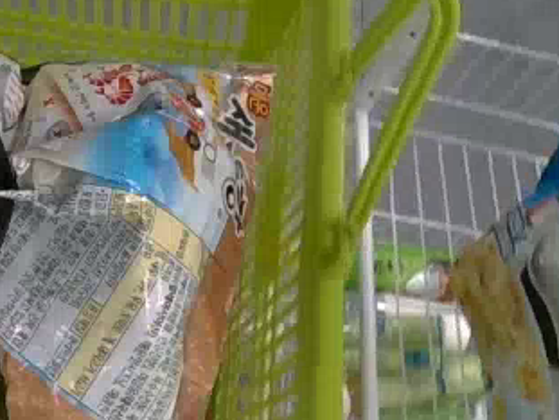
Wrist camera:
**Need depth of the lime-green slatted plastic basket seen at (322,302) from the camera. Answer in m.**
roughly 0.318 m

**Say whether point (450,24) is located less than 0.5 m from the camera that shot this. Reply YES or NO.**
YES

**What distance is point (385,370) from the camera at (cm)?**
roughly 73.7 cm

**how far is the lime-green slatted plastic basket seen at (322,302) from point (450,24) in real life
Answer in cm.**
roughly 14.3 cm

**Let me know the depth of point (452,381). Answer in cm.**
roughly 76.9 cm

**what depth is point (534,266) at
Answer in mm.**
roughly 479 mm

